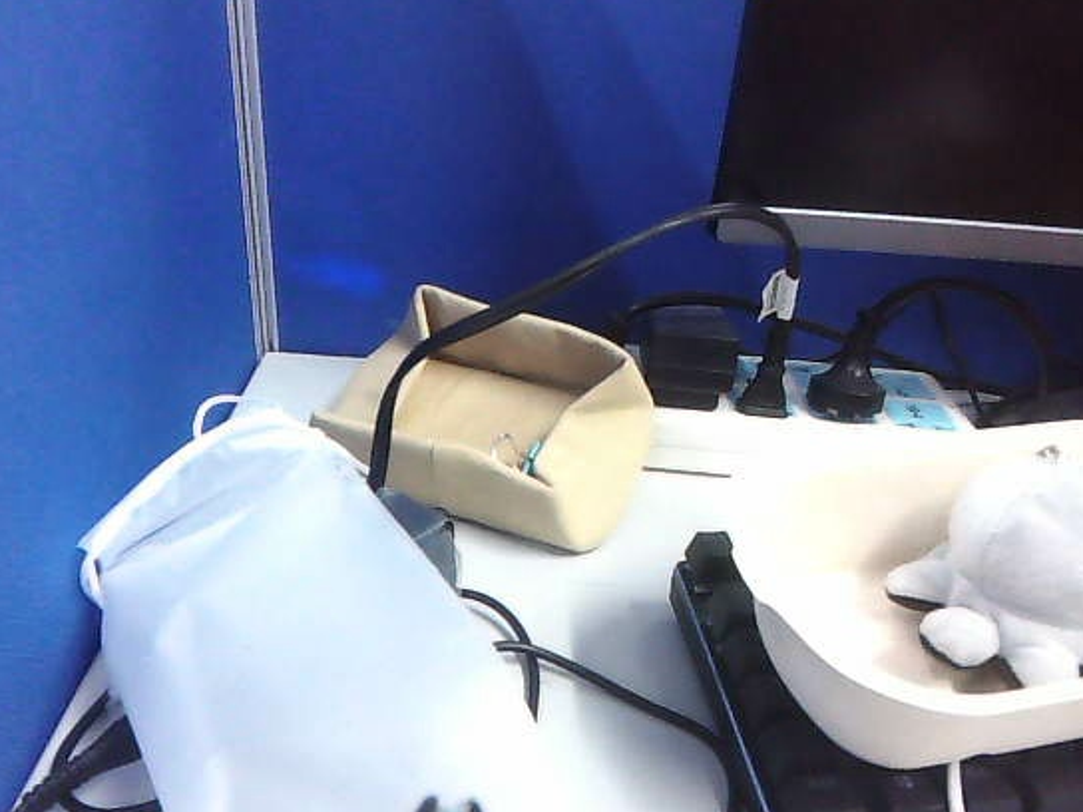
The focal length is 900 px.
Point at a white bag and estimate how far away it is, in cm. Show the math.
Pixel: (307, 679)
Endpoints: (142, 746), (491, 647)
Span in pixels = √((491 − 142)² + (746 − 647)²) = 363 px
Actual span ≈ 9.3 cm
Depth = focal length × actual span / span in pixels = 900 × 9.3 / 363 = 23.1 cm
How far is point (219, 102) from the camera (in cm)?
46.4
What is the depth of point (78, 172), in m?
0.303
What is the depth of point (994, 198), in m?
0.386
